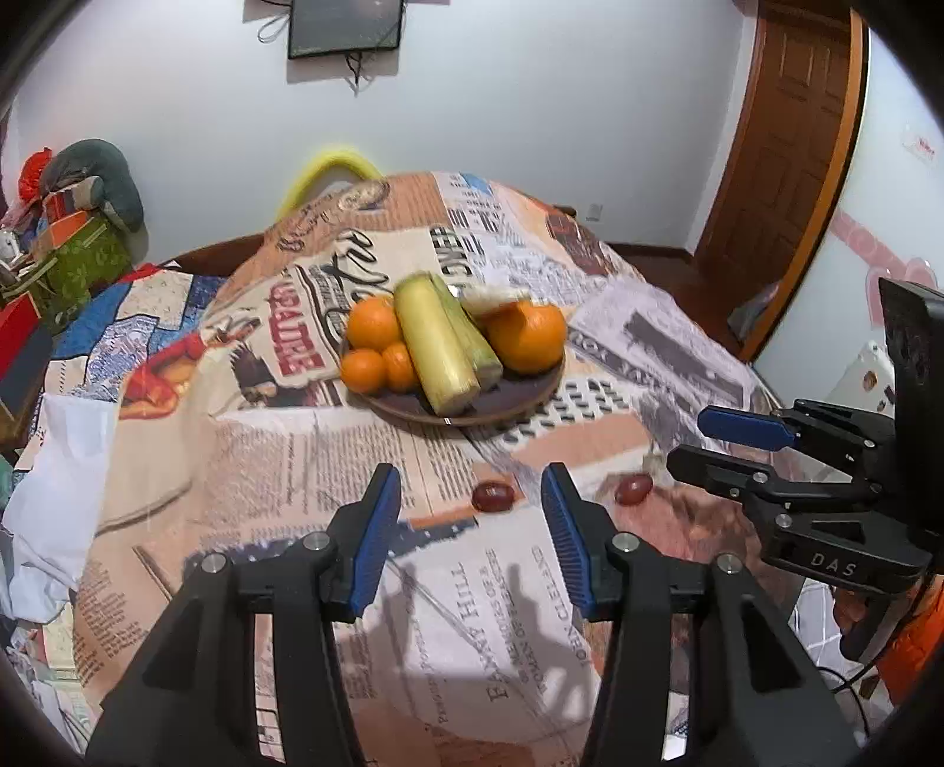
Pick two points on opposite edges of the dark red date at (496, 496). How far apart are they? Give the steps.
Real size ≈ 2.7 cm
Opposite edges: (471, 496), (514, 496)
Apparent size = 514 − 471 = 43 px
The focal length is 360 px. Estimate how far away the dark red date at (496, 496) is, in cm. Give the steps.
Depth = focal length × real size / apparent size = 360 × 2.7 / 43 = 22.6 cm
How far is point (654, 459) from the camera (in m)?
0.25
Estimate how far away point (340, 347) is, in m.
0.29
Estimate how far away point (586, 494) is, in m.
0.23
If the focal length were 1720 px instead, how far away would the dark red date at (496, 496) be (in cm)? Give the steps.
Depth = focal length × real size / apparent size = 1720 × 2.7 / 43 = 108.0 cm
